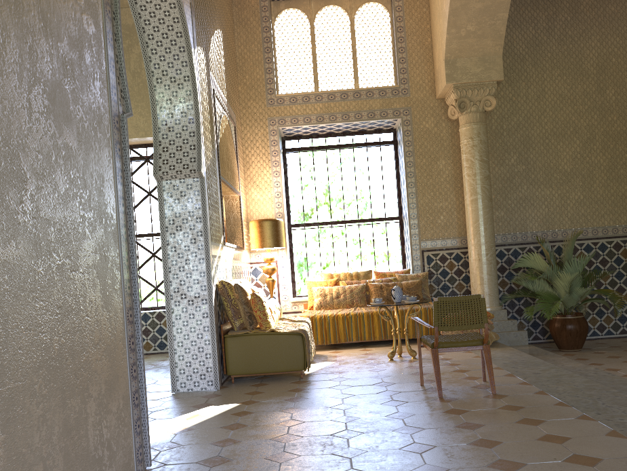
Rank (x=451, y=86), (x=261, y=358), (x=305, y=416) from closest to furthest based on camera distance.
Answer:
(x=305, y=416)
(x=261, y=358)
(x=451, y=86)

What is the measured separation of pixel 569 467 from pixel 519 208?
993 centimetres

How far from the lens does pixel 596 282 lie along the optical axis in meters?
12.5

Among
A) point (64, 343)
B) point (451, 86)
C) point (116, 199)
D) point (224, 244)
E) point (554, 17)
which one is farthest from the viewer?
point (554, 17)

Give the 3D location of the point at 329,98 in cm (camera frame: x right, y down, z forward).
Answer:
(36, -311, 1392)

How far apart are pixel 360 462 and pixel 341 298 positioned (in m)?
7.96

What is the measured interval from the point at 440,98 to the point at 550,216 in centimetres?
364

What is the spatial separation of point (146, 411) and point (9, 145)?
2741 mm

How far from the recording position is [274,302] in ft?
35.6

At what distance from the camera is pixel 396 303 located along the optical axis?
10189 millimetres

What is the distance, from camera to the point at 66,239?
398 cm

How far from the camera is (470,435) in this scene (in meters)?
5.46

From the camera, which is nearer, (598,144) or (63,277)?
(63,277)

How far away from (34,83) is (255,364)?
19.8ft

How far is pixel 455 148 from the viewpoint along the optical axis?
13.8 meters

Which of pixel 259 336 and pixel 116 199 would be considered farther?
pixel 259 336

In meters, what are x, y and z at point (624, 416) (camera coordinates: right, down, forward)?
(3.03, 1.76, 5.74)

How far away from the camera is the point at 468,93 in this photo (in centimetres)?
1283

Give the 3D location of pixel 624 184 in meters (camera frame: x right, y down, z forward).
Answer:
(7.05, -1.15, 13.67)

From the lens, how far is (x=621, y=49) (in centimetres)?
1386

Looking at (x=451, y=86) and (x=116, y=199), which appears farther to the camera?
(x=451, y=86)

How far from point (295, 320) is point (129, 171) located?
6.12 metres

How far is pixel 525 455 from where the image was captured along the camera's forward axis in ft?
15.7
